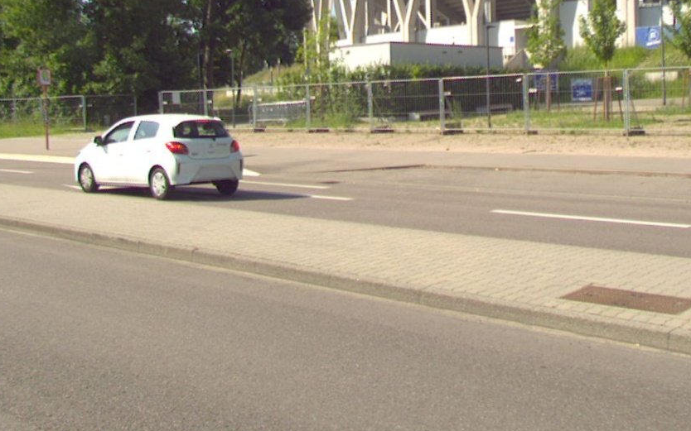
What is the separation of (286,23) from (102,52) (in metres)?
13.4

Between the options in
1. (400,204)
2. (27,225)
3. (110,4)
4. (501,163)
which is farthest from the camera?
(110,4)

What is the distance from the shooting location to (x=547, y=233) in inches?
390

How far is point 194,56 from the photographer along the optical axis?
6160 cm

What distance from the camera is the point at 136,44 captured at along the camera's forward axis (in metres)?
48.0

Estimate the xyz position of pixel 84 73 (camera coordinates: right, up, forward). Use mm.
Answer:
(-15606, 8309, 49404)

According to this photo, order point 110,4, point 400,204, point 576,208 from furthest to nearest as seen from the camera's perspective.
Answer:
point 110,4, point 400,204, point 576,208

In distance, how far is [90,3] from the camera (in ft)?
180

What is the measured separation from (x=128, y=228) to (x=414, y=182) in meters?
8.76

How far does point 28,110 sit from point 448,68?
27.1 m

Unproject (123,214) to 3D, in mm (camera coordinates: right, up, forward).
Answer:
(-3100, 29, 11739)

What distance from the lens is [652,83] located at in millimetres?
55460

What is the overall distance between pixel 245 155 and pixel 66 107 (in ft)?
125

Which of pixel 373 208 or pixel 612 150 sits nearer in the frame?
pixel 373 208

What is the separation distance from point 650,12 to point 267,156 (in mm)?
60719

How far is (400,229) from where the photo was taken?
9.72 m

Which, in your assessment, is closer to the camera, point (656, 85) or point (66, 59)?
point (66, 59)

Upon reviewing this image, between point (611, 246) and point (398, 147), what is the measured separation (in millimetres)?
17168

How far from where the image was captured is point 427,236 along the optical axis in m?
9.17

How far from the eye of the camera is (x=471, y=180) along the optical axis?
17625mm

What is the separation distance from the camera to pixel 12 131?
161 feet

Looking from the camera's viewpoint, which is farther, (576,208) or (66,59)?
(66,59)

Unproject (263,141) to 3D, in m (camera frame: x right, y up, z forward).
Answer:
(-1.45, 1.27, 14.64)
